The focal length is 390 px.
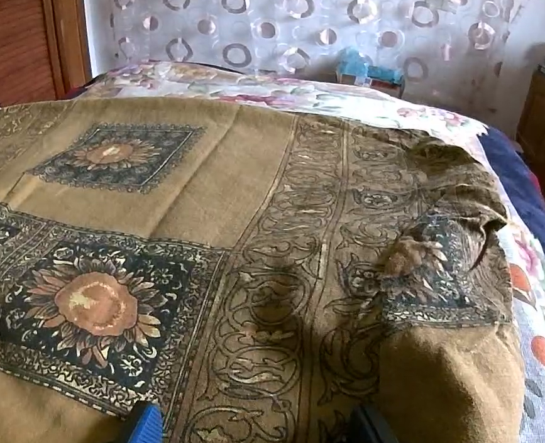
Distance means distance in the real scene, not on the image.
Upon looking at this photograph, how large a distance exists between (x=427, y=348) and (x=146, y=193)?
0.493 feet

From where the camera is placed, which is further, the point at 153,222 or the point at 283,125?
the point at 283,125

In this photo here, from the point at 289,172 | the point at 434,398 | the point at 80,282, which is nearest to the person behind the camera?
the point at 434,398

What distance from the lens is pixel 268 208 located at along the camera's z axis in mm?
183

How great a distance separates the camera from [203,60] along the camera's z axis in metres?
2.028

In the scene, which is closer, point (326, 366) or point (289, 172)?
point (326, 366)

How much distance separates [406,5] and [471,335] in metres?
2.027

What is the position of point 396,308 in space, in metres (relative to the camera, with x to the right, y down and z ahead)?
(0.038, 0.025, 0.114)

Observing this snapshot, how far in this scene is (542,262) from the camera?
614mm

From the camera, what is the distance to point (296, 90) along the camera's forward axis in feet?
4.692

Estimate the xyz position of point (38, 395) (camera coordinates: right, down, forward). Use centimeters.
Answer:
(-7.7, 5.3, 10.5)

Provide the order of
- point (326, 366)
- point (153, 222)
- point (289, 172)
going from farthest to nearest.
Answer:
1. point (289, 172)
2. point (153, 222)
3. point (326, 366)

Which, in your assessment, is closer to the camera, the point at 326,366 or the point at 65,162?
the point at 326,366

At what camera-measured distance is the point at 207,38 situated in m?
1.951

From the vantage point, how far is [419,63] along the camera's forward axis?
182.3 cm

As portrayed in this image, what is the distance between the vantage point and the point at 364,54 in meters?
1.887

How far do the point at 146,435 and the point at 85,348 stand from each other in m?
0.046

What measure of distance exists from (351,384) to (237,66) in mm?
2124

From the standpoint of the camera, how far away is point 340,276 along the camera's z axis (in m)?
0.142

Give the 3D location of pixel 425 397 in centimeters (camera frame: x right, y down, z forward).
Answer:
(4.1, 4.5, 9.3)

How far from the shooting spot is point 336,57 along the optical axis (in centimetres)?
192.9

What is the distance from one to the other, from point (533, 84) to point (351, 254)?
215.6 centimetres
